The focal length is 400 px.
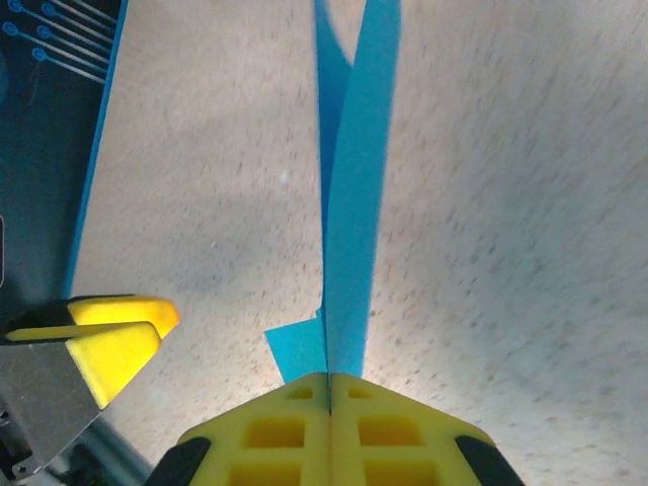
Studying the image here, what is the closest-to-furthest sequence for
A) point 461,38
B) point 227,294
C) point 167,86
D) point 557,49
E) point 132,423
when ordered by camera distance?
point 557,49 < point 461,38 < point 227,294 < point 132,423 < point 167,86

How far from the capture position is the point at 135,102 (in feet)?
1.820

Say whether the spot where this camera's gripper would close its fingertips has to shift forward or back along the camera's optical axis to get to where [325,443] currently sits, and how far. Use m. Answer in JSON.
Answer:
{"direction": "back", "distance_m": 0.031}

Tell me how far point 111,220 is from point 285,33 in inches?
14.19

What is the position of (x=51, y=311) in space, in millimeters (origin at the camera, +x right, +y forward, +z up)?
(-162, 231, -38)

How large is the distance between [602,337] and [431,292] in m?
0.081

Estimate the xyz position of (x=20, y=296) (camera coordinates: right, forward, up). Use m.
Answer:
(-0.490, 0.630, -0.079)

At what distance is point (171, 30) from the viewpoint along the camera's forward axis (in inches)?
20.12

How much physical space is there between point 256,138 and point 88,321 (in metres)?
0.200

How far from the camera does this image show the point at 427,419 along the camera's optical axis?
6.9 cm

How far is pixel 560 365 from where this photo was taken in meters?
0.176

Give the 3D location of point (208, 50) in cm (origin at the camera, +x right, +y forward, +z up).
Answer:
(-13.0, 43.6, 21.8)

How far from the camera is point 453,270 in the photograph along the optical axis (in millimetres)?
215

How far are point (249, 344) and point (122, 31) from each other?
0.625 m

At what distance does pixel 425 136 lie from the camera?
239mm

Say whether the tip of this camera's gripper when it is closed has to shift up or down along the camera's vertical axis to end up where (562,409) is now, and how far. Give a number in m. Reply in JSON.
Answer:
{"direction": "down", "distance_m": 0.037}

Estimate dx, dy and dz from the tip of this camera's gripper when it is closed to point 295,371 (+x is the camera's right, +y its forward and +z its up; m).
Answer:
(-0.013, 0.059, -0.013)

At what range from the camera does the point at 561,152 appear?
188mm

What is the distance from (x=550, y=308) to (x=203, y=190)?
0.324 m

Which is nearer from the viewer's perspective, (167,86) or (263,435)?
(263,435)

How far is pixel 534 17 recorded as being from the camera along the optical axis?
206mm

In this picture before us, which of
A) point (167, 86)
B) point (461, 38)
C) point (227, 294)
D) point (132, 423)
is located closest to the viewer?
point (461, 38)

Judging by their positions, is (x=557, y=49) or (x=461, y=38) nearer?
(x=557, y=49)

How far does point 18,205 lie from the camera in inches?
24.43

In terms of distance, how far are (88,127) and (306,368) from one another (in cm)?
71.8

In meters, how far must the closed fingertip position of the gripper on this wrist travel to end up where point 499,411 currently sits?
0.134

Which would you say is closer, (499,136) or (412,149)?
(499,136)
